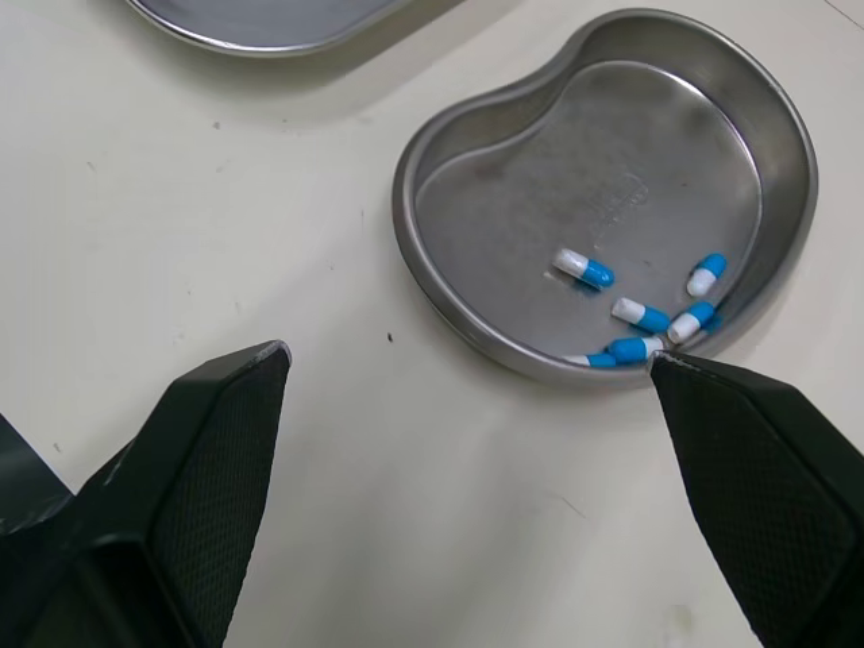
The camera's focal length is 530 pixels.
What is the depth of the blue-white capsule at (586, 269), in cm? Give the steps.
Physical size ≈ 2.1 cm
Edge pixels: (556, 255), (613, 283)
Size in the image = sqrt((613 - 556)^2 + (283 - 255)^2) = 64 px
Distance from the camera = focal length * physical size / size in the image = 530 * 2.1 / 64 = 17.4 cm
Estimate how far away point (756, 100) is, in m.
0.214
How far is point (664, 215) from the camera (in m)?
0.195
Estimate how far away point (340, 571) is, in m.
0.133
